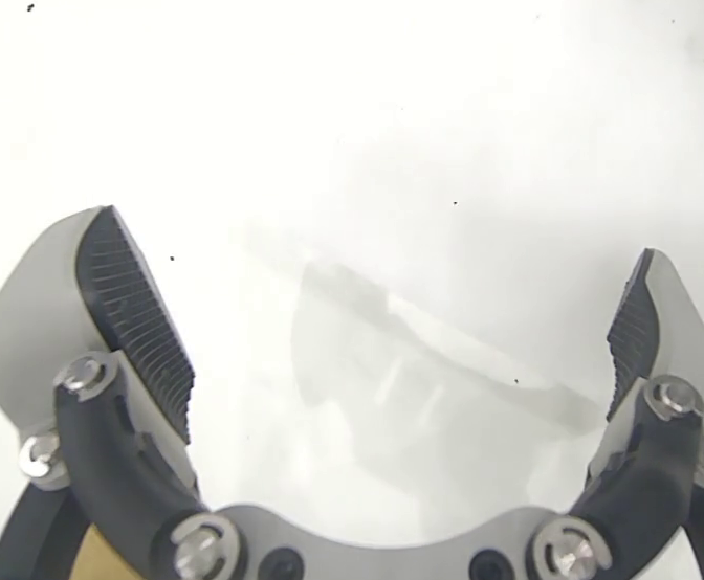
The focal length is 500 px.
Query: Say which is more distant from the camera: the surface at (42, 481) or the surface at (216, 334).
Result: the surface at (216, 334)
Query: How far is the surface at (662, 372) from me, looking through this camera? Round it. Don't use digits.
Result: three inches
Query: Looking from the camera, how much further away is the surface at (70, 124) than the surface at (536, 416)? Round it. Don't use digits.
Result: three inches
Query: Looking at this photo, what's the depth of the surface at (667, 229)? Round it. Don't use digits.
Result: six inches
